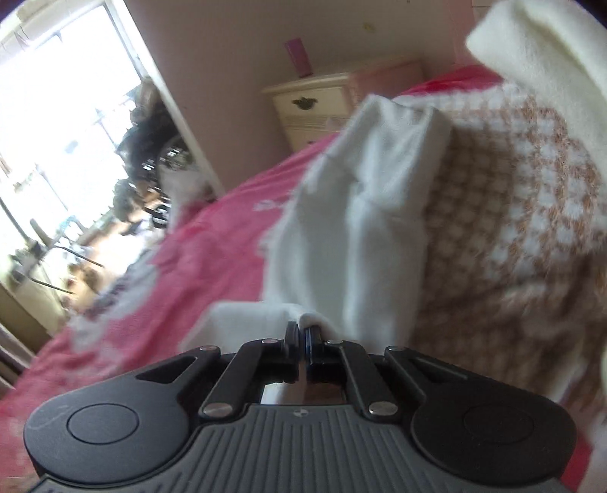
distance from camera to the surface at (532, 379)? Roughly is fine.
10 centimeters

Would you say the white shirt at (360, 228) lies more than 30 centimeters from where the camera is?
Nope

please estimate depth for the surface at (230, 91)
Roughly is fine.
111 centimeters

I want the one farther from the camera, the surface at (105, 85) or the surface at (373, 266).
The surface at (105, 85)

